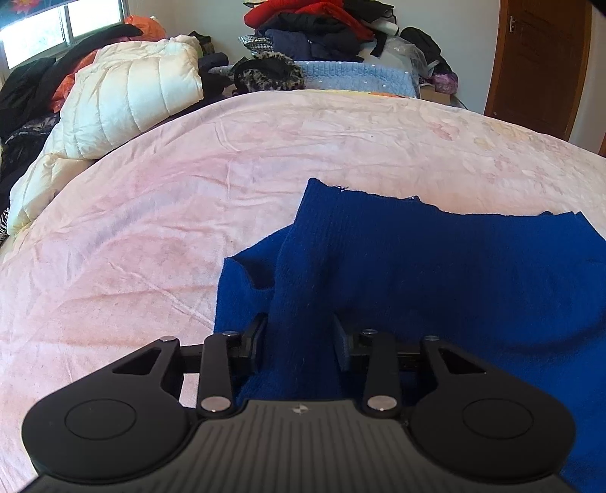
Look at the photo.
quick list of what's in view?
A blue garment on a pink-covered bed, a white puffy item, piles of clothes, a door, a window and a black gripper.

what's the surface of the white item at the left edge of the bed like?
puffy with stitched quilting lines

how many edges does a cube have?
12 edges

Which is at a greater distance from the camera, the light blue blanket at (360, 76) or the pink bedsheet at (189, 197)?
The light blue blanket.

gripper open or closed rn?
It's open, with a gap between the two fingers.

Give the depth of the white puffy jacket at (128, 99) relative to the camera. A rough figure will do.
0.36 m.

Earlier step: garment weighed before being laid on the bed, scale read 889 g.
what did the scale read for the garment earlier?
The scale read 889 g.

